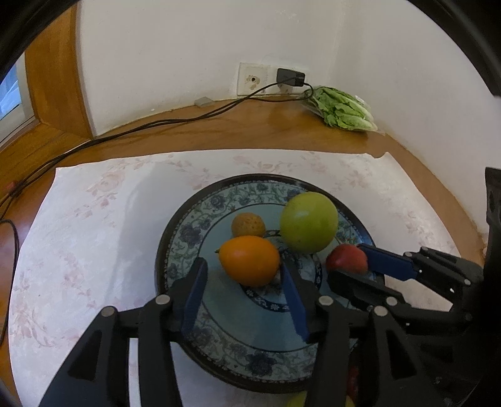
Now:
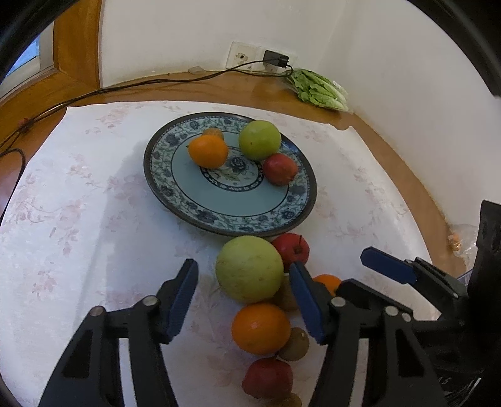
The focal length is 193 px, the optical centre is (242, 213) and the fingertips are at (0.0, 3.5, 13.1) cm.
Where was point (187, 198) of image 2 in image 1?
[230, 338]
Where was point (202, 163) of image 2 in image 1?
[243, 281]
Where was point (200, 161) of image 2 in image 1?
[240, 278]
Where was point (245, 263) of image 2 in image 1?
out of view
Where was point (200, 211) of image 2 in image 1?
[251, 356]
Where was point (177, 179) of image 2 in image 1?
[212, 310]
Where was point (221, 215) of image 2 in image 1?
[279, 354]
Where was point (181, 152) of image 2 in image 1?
[206, 254]
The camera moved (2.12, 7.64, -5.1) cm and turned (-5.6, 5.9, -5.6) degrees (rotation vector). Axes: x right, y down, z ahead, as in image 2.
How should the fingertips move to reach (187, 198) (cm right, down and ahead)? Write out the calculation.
Same point in image 1: (230, 338)
Lens distortion: too large to triangulate
Depth by eye ≈ 15.5 cm
Right of the camera ≈ -4.6 cm
Down from the camera ≈ -1.2 cm
Offset = (right, down, depth) - fingertips = (-4.6, -1.2, 15.5) - (0.0, 3.5, 13.1) = (-4.6, -4.7, 2.4) cm
Between the fingers? no
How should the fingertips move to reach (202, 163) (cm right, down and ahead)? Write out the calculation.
Same point in image 1: (243, 281)
Lens distortion: small
Corrected for the turn = (243, 281) rotated by (5.6, -5.9, 5.6) degrees = (218, 260)
Parallax in y = 260 - 163 = 97 px
Pixels from centre = 260 - 213 = 47 px
Depth = (focal length * move down - pixels from centre * move ahead) / parallax = (193 * 7.64 - 47 * (-5.1)) / 97 = (1474.52 - (-239.7)) / 97 = 1714.22 / 97 = 17.7 cm
Right of the camera ≈ -3.8 cm
Down from the camera ≈ -4.7 cm
Offset = (right, down, depth) - fingertips = (-3.8, -4.7, 17.7) - (0.0, 3.5, 13.1) = (-3.8, -8.2, 4.6) cm
Between the fingers? no
